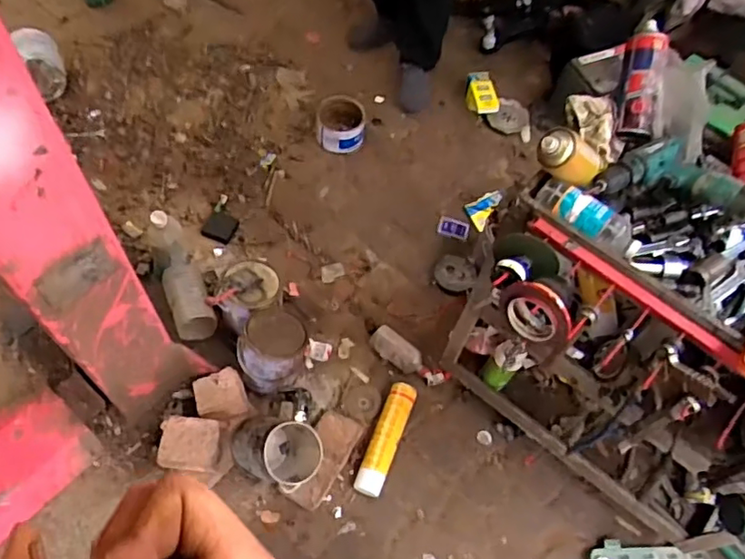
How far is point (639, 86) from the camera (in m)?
0.96
